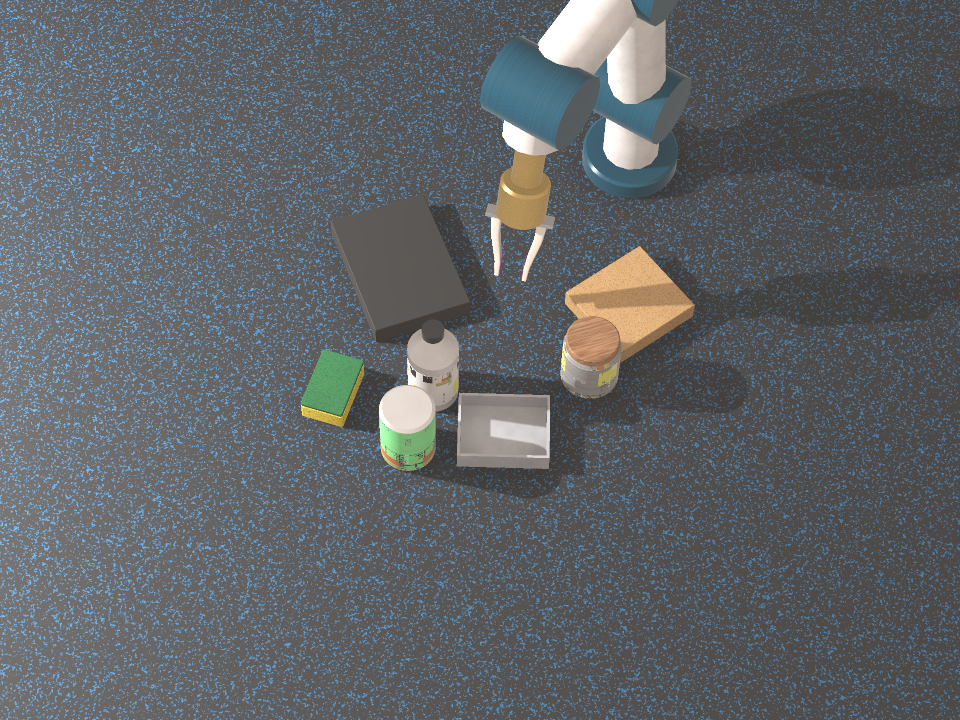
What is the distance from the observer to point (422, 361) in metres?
3.02

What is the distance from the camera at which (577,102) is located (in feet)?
9.39

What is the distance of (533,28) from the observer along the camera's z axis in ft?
11.39

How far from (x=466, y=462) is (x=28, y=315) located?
656 mm

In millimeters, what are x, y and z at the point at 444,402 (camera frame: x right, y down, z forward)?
(-48, 58, 3107)

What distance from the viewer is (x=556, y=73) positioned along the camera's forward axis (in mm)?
2853

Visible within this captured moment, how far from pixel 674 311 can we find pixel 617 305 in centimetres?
7.9

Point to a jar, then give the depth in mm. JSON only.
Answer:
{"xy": [591, 357], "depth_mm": 3054}

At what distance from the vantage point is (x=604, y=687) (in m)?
2.92

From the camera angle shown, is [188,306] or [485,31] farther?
[485,31]

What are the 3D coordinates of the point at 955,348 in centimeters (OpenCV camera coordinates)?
(66.3, -1.6, 318.6)

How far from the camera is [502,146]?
335.5 centimetres

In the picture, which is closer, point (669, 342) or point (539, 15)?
point (669, 342)

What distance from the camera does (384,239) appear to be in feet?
10.59

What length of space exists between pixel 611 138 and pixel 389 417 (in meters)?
0.56

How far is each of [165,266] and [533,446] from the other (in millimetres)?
593

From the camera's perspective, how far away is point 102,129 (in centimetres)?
336.0
